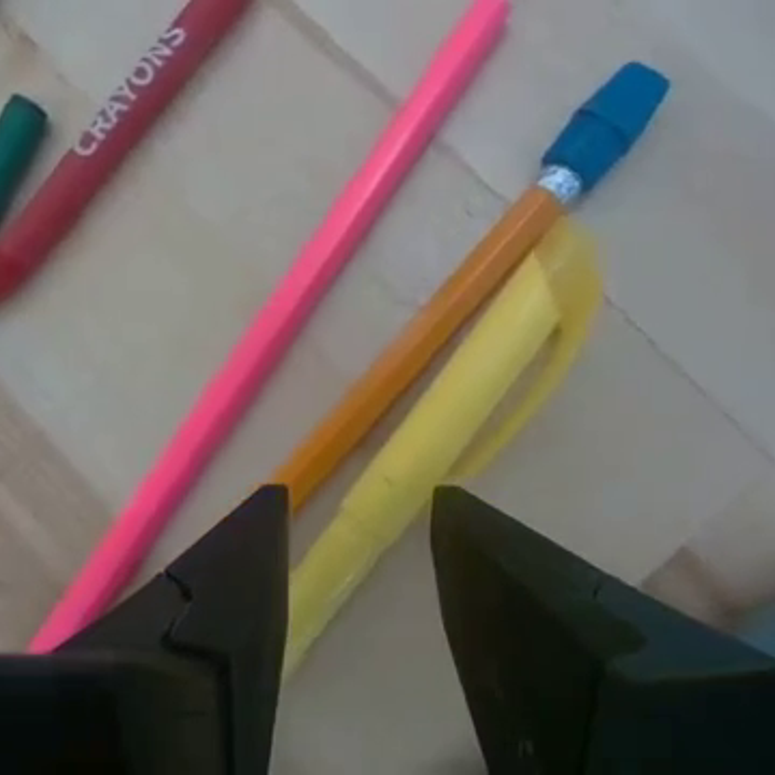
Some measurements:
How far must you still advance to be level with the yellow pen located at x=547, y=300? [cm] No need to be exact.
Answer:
2 centimetres
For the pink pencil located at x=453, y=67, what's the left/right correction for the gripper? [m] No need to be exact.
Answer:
Right: 0.02 metres
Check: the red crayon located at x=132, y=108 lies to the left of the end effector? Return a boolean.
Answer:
True
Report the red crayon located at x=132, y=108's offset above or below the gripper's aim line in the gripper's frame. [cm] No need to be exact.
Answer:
Up: 6 centimetres
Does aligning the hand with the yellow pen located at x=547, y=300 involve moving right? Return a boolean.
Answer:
True
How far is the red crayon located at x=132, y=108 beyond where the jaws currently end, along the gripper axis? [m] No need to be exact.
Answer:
0.05 metres
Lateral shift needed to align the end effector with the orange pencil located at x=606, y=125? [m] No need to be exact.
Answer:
Right: 0.04 metres
